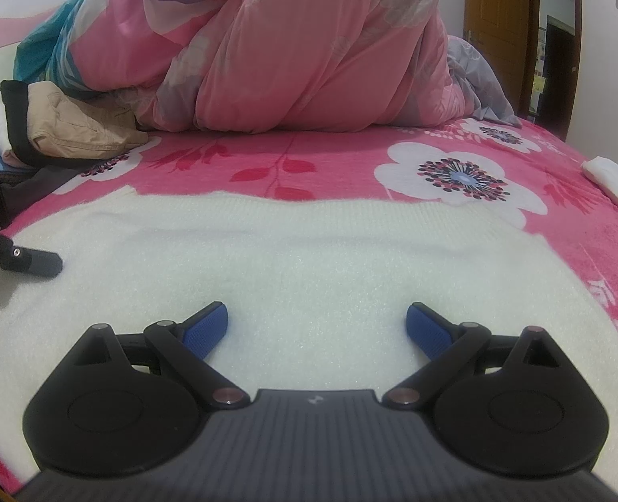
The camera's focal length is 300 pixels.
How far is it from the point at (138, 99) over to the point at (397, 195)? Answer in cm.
52.0 cm
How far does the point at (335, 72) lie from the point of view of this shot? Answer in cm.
38.7 cm
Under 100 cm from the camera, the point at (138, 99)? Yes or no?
Yes
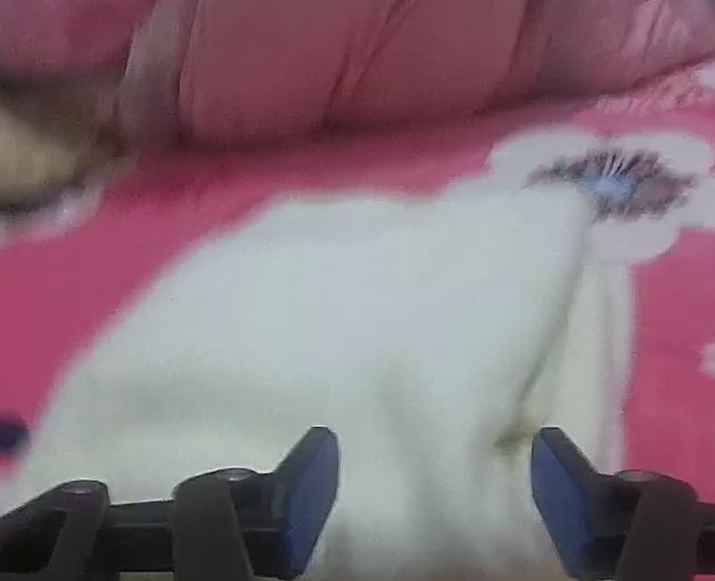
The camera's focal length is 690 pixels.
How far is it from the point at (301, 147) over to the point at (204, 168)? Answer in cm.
10.0 cm
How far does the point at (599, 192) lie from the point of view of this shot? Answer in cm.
47.6 cm
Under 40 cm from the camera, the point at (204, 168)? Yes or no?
No
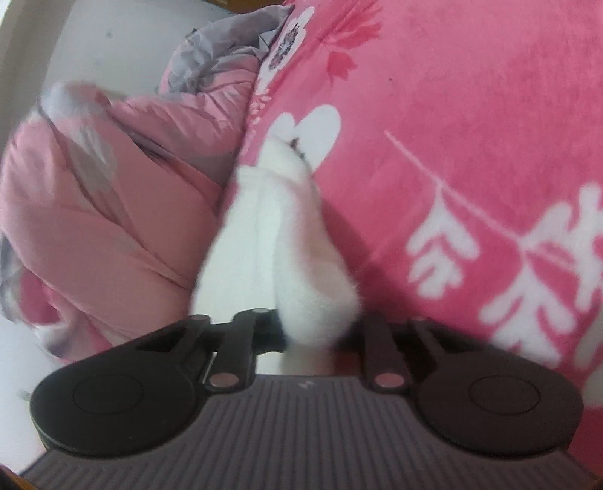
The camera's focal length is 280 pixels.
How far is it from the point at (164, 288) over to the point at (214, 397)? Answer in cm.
39.6 cm
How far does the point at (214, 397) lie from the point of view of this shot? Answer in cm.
5.1 cm
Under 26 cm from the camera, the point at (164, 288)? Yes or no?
No
